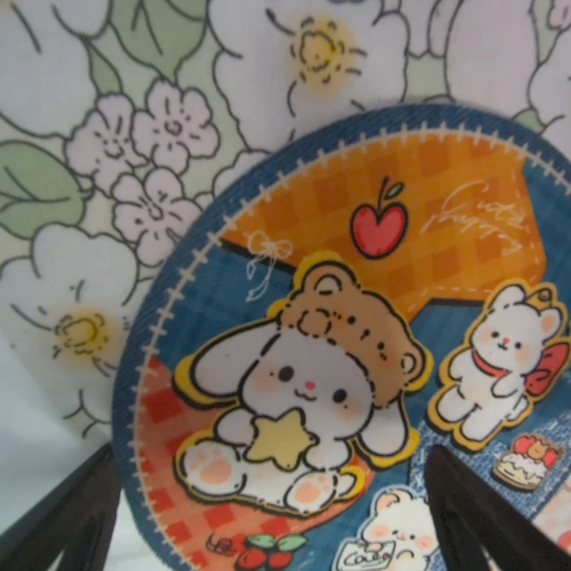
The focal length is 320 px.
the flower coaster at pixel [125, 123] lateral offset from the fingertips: left 3.4 centimeters
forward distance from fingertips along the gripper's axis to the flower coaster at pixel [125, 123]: 1.5 centimeters
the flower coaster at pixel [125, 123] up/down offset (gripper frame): up 8.5 centimeters
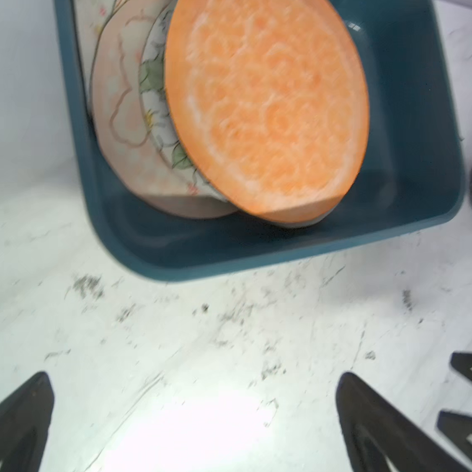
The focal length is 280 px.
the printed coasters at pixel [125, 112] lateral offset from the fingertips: left 5.9 centimeters
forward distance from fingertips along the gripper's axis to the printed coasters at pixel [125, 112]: 17.4 centimeters
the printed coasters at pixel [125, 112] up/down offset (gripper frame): up 6.4 centimeters
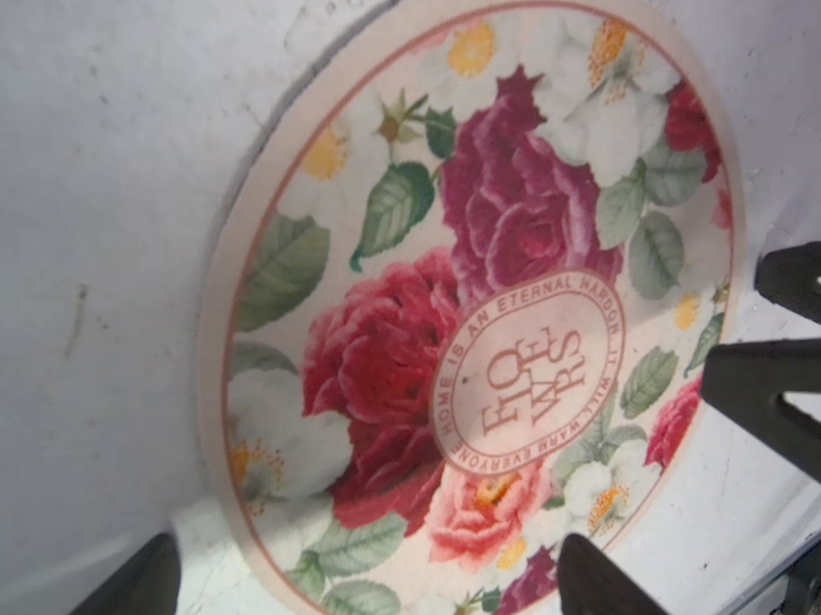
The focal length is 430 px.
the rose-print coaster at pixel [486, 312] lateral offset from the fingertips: right 2.9 centimeters
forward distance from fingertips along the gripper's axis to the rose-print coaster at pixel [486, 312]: 3.7 centimeters
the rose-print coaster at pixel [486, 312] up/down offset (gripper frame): up 3.9 centimeters
